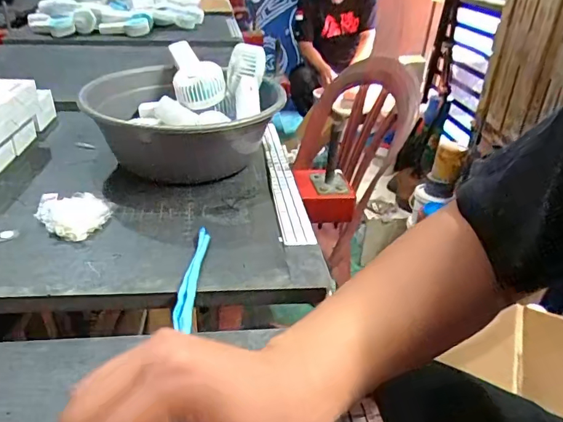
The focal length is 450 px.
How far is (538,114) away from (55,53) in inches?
47.62

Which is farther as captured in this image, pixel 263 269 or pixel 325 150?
pixel 325 150

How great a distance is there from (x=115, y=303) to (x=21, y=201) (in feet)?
0.66

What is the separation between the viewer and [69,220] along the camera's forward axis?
1.388 feet

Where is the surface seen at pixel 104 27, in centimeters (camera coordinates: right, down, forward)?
(-49.4, -51.1, 122.5)

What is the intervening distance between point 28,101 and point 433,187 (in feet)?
4.11

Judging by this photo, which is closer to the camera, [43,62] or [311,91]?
[43,62]

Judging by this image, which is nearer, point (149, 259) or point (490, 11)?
point (149, 259)

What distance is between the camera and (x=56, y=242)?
0.41m

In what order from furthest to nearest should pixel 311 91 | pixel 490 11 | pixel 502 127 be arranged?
pixel 311 91 → pixel 490 11 → pixel 502 127

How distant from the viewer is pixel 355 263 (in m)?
1.73

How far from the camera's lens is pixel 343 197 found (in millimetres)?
570

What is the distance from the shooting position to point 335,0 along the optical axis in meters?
2.27

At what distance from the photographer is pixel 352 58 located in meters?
2.42

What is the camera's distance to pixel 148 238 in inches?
16.85

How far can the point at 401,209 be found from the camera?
1638 mm

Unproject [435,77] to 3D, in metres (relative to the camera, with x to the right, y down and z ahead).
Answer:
(0.635, -0.557, 1.954)

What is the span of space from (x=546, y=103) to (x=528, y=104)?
5.8 centimetres

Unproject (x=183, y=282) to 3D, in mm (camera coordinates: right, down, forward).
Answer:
(-81, 59, 366)

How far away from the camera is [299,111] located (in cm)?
230.6

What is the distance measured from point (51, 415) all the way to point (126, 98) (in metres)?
0.44

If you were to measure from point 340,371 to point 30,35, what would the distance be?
4.421 ft

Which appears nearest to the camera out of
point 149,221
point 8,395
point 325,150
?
point 8,395
